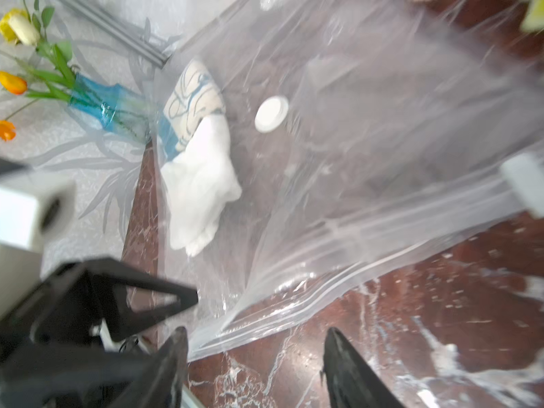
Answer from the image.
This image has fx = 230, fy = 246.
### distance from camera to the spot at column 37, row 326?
About 4.4 inches from the camera.

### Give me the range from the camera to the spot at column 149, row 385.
It's about 2.4 inches away.

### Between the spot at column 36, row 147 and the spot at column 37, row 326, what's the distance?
About 25.5 inches, straight-line.

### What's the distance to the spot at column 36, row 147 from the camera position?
The spot at column 36, row 147 sits about 20.7 inches away.

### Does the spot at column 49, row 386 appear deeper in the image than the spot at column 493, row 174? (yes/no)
no

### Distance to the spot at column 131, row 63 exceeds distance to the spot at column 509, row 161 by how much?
19.2 inches, approximately.

